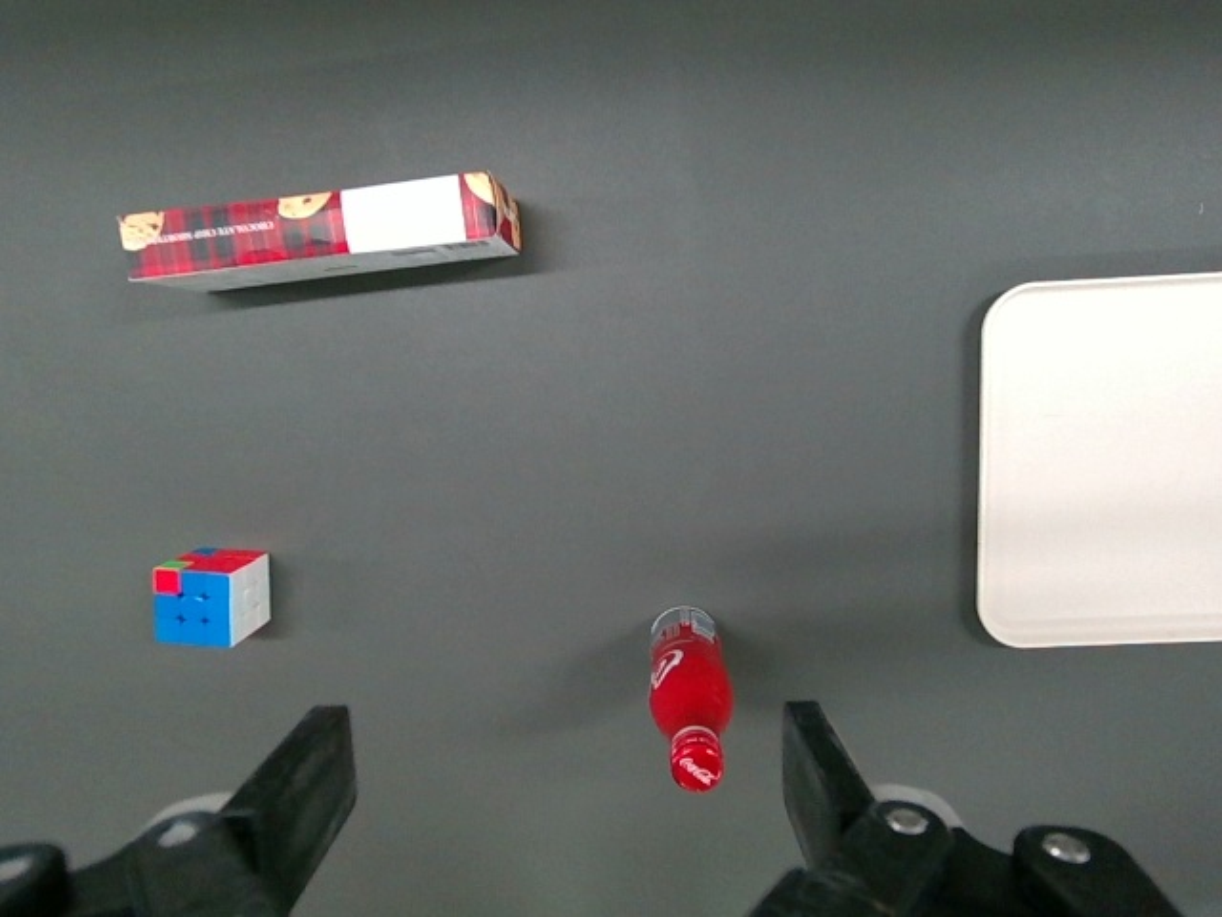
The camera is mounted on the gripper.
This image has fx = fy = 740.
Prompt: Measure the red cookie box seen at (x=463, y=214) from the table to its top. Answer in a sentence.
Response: As it sits, the red cookie box seen at (x=463, y=214) is 85 millimeters tall.

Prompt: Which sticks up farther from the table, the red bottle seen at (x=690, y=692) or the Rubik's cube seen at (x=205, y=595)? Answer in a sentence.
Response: Of the red bottle seen at (x=690, y=692) and the Rubik's cube seen at (x=205, y=595), the red bottle is taller.

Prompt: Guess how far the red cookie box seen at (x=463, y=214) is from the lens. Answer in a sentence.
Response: The red cookie box seen at (x=463, y=214) is at a depth of 446 millimeters.

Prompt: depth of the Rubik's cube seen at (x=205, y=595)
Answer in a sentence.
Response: By my estimate, the Rubik's cube seen at (x=205, y=595) is 517 millimeters from the camera.

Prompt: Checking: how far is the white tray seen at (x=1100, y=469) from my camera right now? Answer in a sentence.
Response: From where the picture was taken, the white tray seen at (x=1100, y=469) is about 534 millimeters away.

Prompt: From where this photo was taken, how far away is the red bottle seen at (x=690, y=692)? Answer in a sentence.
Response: Looking through the camera, the red bottle seen at (x=690, y=692) is about 438 millimeters away.

